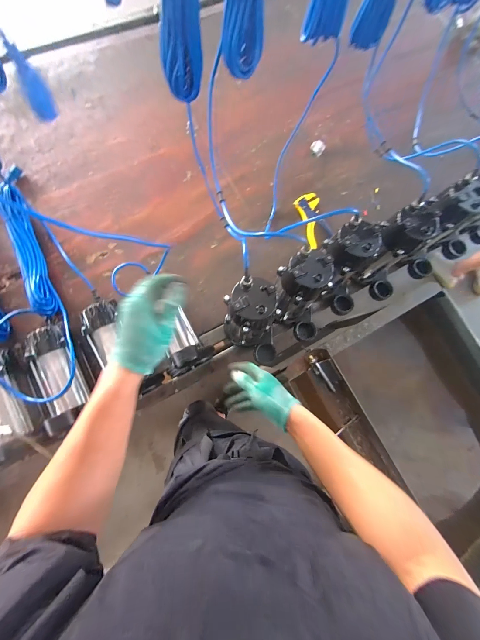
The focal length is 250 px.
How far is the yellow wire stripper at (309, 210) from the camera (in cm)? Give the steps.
Endpoints: (298, 197), (317, 247)
Physical size ≈ 16.0 cm
Apparent size = √((317 − 298)² + (247 − 197)²) = 53 px
Distance from the camera = focal length × physical size ÷ apparent size = 250 × 16.0 ÷ 53 = 75.5 cm
